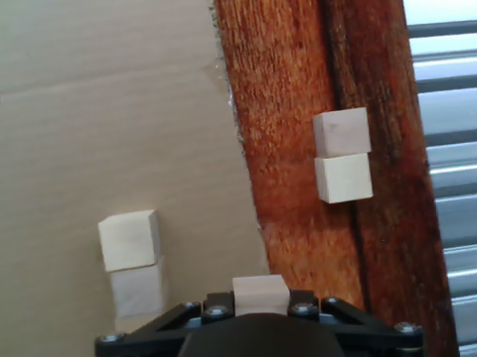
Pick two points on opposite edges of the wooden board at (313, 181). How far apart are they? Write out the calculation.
Actual size: about 13.1 cm
Endpoints: (252, 191), (427, 163)
Apparent size = sqrt((427 - 252)^2 + (191 - 163)^2) = 177 px
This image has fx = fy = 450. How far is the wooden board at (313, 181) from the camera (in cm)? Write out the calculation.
Depth = focal length * actual size / apparent size = 450 * 13.1 / 177 = 33.3 cm
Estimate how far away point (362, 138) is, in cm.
29.4
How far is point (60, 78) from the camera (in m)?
0.293
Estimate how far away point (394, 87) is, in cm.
32.6
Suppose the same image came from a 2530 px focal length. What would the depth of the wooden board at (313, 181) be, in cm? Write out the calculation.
Depth = focal length * actual size / apparent size = 2530 * 13.1 / 177 = 187.2 cm
